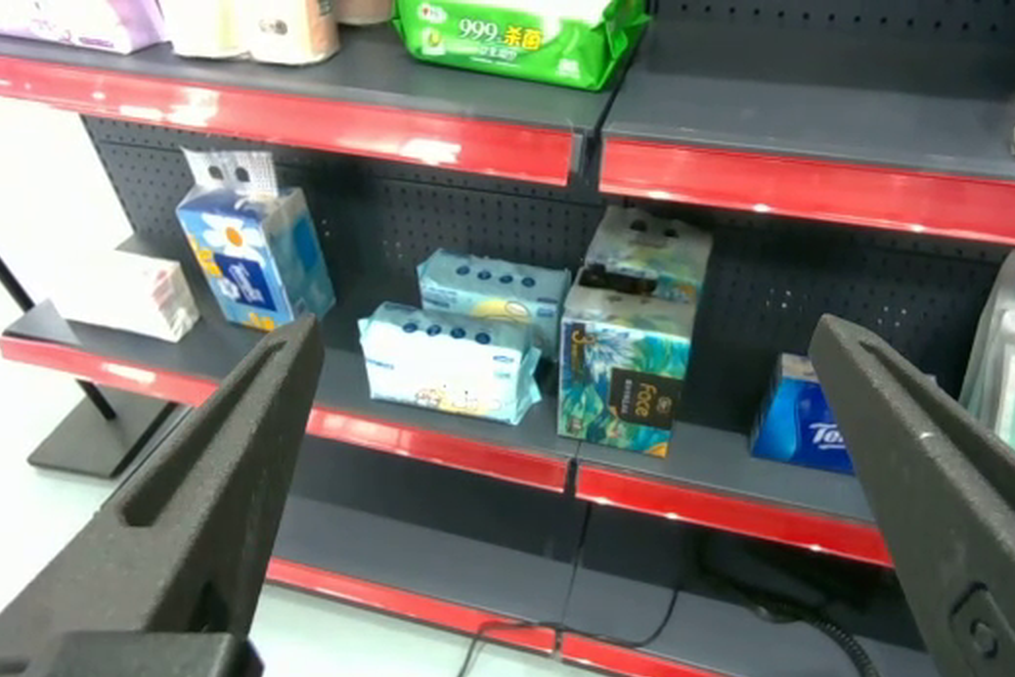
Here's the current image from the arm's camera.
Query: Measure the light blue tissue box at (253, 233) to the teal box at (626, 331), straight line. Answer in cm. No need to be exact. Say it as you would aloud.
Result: Forty-six centimetres.
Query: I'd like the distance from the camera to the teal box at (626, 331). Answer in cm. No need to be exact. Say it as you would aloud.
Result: Sixty-three centimetres.
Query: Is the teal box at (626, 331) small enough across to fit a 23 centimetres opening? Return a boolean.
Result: True
